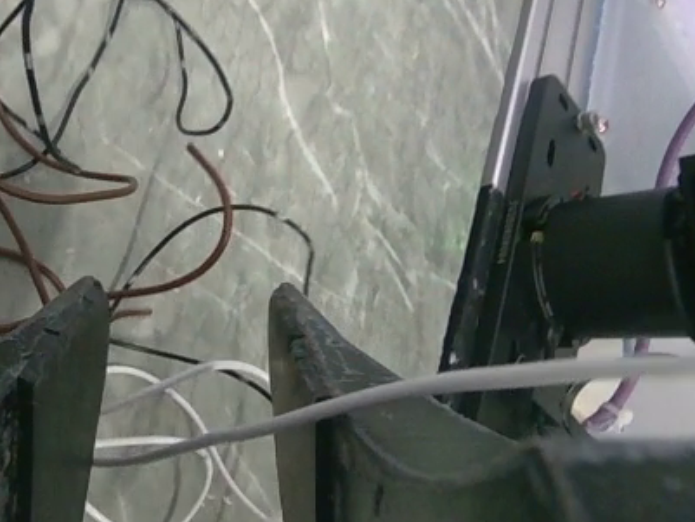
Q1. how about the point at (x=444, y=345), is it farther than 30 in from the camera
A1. No

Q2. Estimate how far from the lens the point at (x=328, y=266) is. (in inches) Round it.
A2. 10

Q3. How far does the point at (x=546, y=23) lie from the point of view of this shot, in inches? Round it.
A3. 16

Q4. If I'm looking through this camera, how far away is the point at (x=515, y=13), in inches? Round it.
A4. 16

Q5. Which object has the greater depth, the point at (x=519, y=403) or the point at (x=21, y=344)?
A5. point at (x=519, y=403)

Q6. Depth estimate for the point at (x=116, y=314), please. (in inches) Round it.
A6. 8

